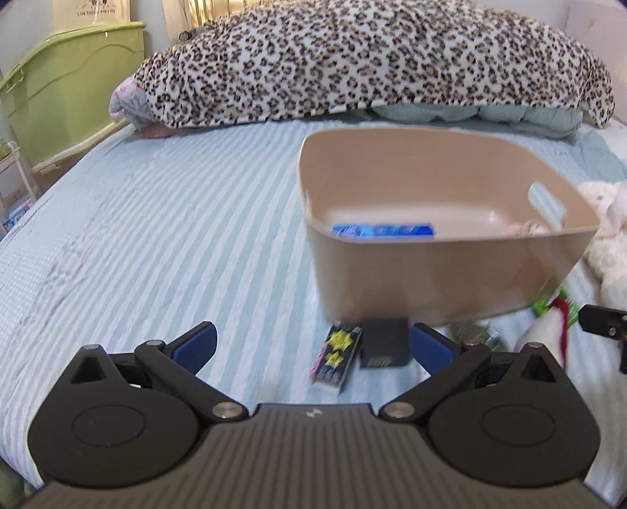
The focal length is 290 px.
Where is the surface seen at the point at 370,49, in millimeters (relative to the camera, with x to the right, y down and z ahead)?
(124, -457, 525)

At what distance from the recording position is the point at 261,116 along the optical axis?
0.66 meters

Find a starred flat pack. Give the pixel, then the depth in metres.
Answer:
(335,358), 0.210 metres

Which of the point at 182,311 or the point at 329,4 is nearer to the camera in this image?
the point at 182,311

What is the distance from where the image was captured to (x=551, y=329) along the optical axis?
0.18 meters

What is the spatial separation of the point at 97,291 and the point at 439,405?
39.3 cm

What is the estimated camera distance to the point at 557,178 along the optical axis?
0.24m

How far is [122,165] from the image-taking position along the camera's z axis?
598mm

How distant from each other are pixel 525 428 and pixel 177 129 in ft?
2.99

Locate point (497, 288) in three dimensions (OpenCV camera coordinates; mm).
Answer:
(149, 28, 204)

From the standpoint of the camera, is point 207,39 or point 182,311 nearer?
point 182,311

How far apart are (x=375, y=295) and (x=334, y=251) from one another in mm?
50

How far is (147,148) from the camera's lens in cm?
65.7

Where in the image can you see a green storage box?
(75, 86)

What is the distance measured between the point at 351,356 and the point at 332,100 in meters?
0.59

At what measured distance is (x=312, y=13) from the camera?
1.793 feet

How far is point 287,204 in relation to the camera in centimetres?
39.7

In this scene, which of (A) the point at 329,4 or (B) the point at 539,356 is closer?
(B) the point at 539,356

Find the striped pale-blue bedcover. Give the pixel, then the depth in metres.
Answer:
(176, 219), 0.392 metres

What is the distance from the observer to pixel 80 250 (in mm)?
362

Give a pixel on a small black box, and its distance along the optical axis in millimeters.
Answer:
(384,343), 213 millimeters
